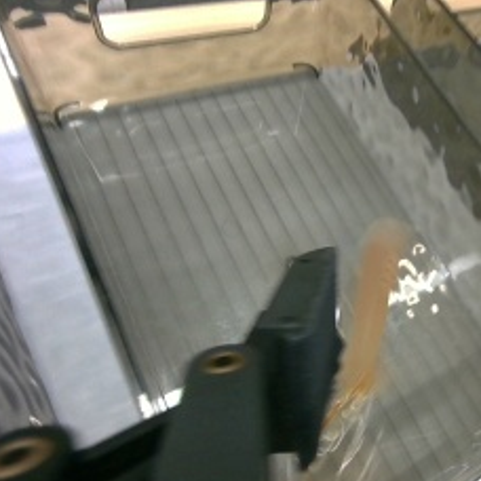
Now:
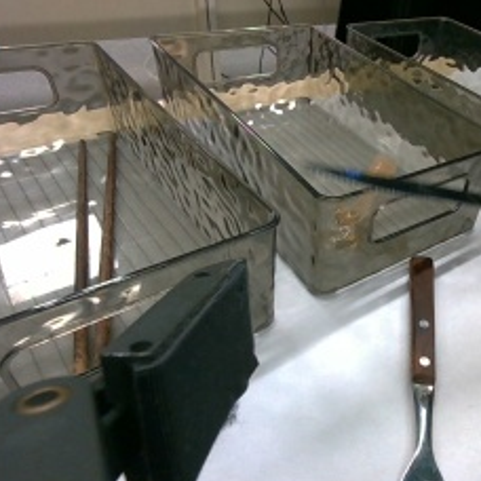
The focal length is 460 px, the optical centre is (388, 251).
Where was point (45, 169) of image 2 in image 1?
out of view
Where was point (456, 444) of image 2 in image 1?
out of view
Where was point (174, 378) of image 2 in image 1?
on the gripper
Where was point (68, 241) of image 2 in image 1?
out of view
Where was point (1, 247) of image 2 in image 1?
out of view
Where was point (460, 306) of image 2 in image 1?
out of view
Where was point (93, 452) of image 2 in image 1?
on the gripper
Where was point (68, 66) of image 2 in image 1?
out of view
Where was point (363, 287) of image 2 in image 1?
out of view
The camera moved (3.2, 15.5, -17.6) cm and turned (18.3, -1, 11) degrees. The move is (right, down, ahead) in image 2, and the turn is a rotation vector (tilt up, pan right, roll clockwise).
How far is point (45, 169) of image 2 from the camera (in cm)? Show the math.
In image 1: out of view, so can't triangulate
Estimated depth ≈ 33.8 cm
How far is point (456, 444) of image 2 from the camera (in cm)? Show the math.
In image 1: out of view, so can't triangulate
Estimated depth ≈ 22.8 cm
